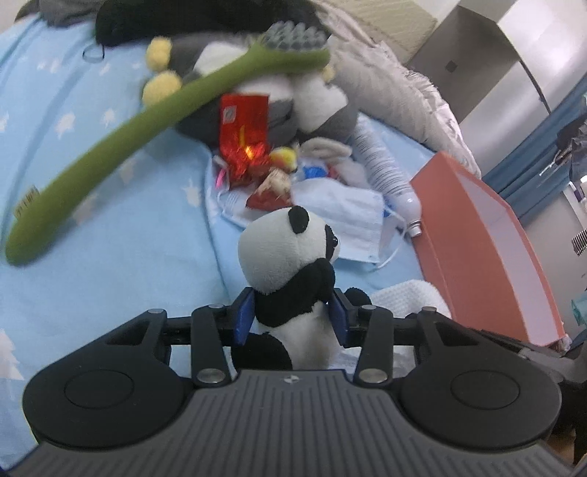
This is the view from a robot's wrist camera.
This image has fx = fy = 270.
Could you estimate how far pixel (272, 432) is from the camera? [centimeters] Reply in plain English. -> Approximately 4.3cm.
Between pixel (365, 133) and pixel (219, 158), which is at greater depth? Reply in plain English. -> Pixel (365, 133), it's more distant.
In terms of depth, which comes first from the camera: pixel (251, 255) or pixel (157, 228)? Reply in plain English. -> It looks like pixel (251, 255) is nearer.
